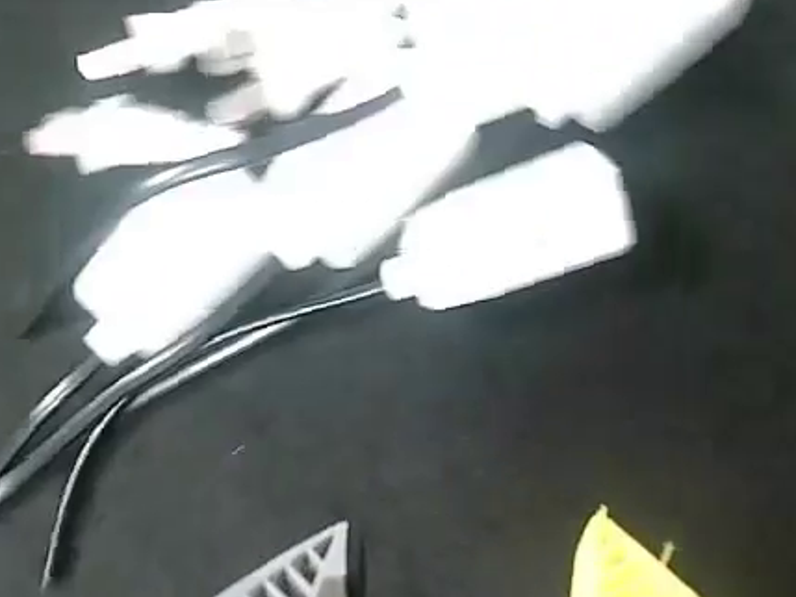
- Looking at the picture, what's the actual width of the plug at (509, 234)?
A) 17 millimetres
B) 43 millimetres
C) 11 millimetres
D) 27 millimetres
- D
- distance camera the plug at (509, 234)
A) 350 millimetres
B) 195 millimetres
C) 109 millimetres
- B
- Along its longest axis, how long is the plug at (509, 234)?
A) 63 millimetres
B) 131 millimetres
- A
